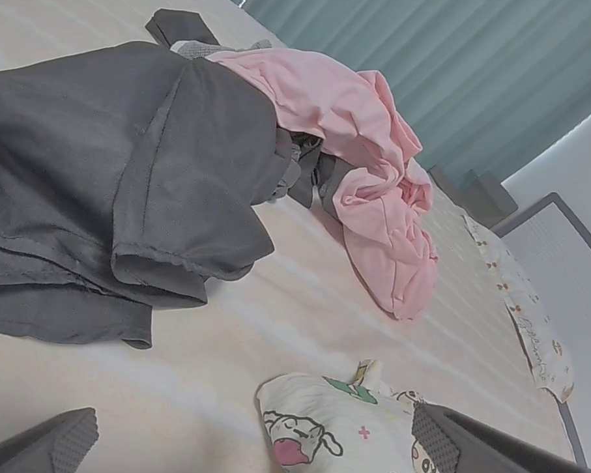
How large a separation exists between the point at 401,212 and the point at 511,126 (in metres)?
1.718

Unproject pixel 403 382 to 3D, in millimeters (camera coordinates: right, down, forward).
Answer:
(115, 150, 330)

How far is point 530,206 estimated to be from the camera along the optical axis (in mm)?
1600

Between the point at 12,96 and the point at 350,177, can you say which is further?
the point at 350,177

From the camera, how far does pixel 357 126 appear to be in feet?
1.201

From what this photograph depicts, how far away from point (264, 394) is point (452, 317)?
475 millimetres

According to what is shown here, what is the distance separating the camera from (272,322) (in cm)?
24.3

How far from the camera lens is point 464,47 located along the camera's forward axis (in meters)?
1.348

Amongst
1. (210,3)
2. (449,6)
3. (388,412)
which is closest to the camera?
(388,412)

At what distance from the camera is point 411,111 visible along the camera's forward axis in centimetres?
156.7

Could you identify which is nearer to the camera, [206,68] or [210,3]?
[206,68]

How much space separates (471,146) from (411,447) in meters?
1.861

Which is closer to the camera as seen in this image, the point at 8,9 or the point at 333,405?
the point at 333,405

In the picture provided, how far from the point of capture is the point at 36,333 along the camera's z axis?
0.381 ft

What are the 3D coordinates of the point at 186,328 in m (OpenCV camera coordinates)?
(-0.063, 0.054, 0.186)

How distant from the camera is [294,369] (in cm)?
23.1

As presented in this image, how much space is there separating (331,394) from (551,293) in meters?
1.563

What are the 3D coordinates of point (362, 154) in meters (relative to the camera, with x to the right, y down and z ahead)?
(0.080, -0.097, 0.393)

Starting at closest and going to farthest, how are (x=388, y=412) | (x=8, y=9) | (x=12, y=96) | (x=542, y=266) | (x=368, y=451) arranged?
1. (x=12, y=96)
2. (x=368, y=451)
3. (x=388, y=412)
4. (x=8, y=9)
5. (x=542, y=266)

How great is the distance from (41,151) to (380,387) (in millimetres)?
317

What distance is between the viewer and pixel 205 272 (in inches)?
6.44

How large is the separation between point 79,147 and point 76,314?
78 millimetres

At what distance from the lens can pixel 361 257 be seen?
15.33 inches
